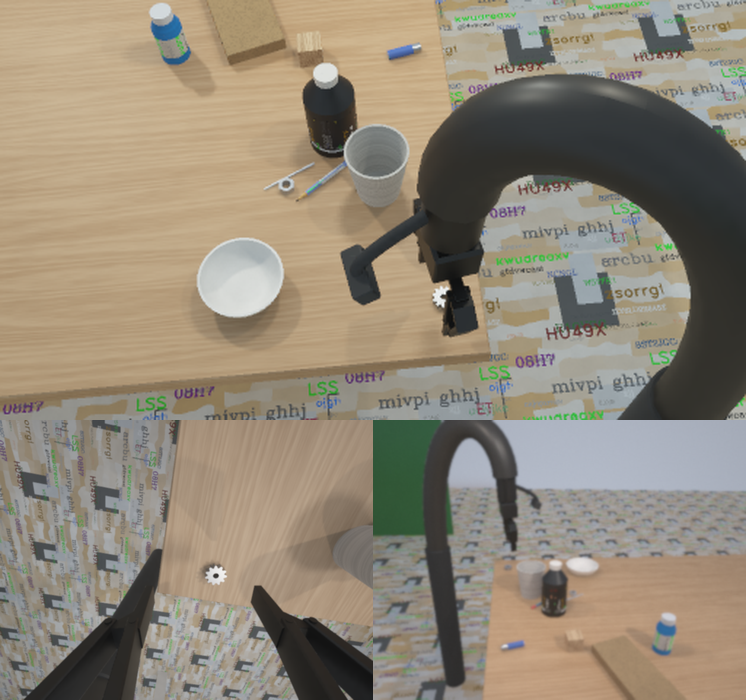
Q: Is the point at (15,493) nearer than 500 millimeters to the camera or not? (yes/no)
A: No
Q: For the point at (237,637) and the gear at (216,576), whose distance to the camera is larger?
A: The point at (237,637)
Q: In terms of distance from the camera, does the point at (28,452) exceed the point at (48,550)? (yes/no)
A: No
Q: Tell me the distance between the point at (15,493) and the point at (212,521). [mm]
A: 1096 millimeters
